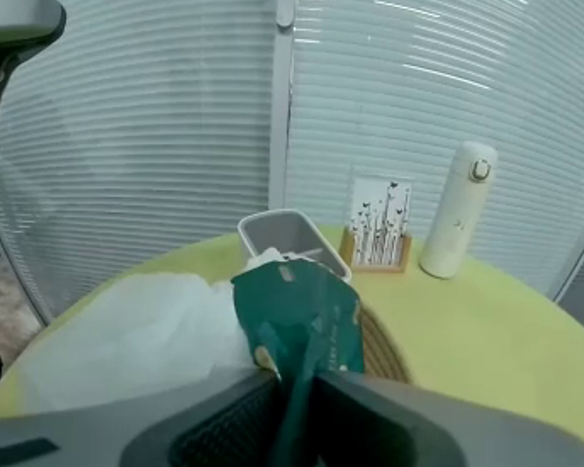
Report the point-to-point distance between the point at (x=430, y=364) and the point at (x=328, y=204).
[A] 4.1 inches
[B] 8.1 inches
[C] 16.0 inches
[D] 2.1 inches
Answer:
[C]
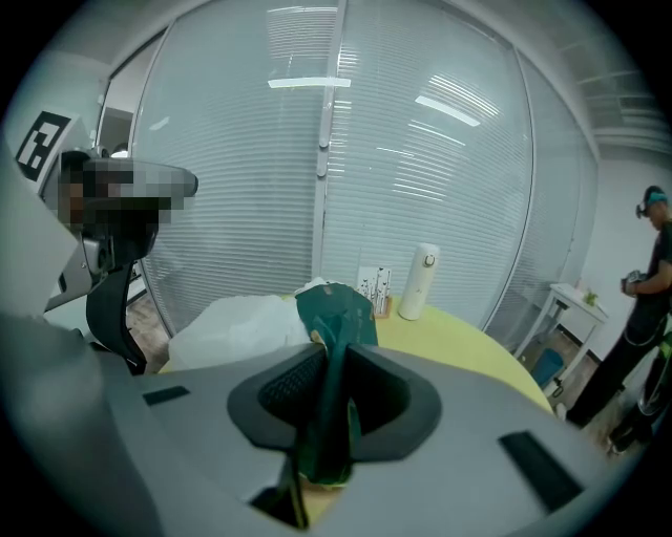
Report the point-to-point distance between the point at (x=447, y=252) and the point at (x=264, y=169).
[A] 29.7 inches
[B] 60.9 inches
Answer:
[A]
